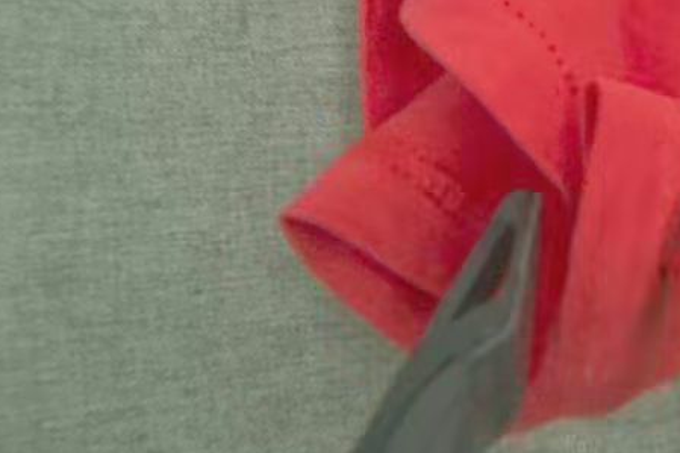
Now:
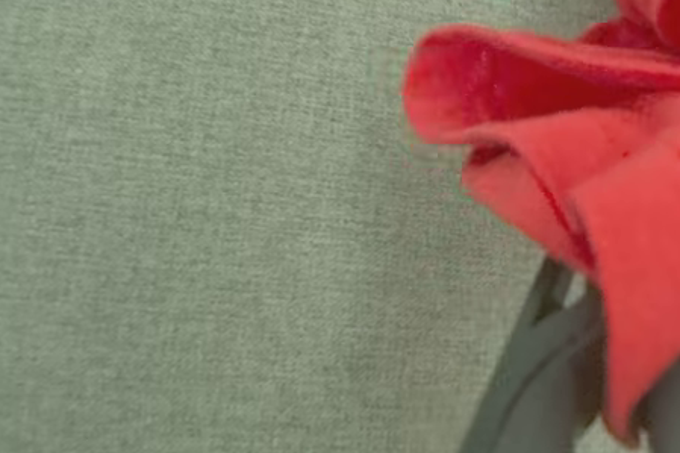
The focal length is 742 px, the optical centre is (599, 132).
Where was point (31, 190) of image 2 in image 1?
out of view
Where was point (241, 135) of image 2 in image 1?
out of view
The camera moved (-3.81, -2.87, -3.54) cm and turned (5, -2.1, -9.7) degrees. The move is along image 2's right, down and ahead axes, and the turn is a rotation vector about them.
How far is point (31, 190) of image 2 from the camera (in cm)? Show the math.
Same point in image 1: out of view, so can't triangulate
Estimated depth ≈ 14.5 cm
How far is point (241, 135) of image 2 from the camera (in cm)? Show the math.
Same point in image 1: out of view, so can't triangulate
Estimated depth ≈ 16.1 cm
